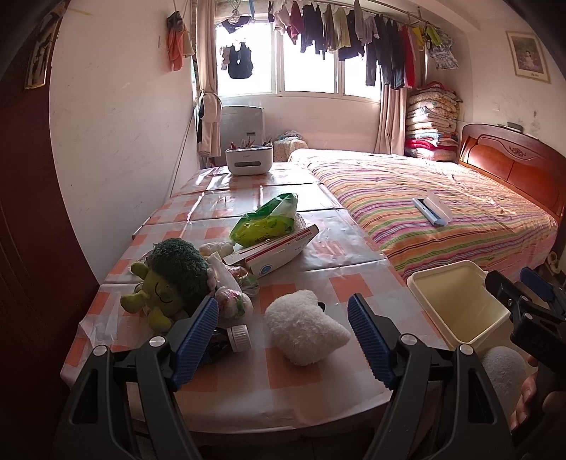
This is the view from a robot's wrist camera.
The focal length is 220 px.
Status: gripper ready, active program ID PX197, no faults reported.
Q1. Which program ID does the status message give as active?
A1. Program ID PX197

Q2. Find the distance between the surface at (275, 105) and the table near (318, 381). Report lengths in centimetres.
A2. The table near (318, 381) lies at a distance from the surface at (275, 105) of about 284.6 centimeters.

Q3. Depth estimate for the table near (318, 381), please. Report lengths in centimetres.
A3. The table near (318, 381) has a depth from the camera of 19.4 centimeters.

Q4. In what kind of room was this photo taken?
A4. It was taken in a bedroom with clothes hanging near the window.

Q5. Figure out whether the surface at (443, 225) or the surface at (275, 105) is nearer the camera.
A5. When the surface at (275, 105) and the surface at (443, 225) are compared by distance to the camera, the closer is the surface at (443, 225).

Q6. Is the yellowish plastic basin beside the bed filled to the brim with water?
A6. No, the basin is not filled with water.

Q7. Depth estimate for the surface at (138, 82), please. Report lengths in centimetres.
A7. Seen from the camera, the surface at (138, 82) lies at a depth of 59.4 centimeters.

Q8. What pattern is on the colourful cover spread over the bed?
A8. Striped

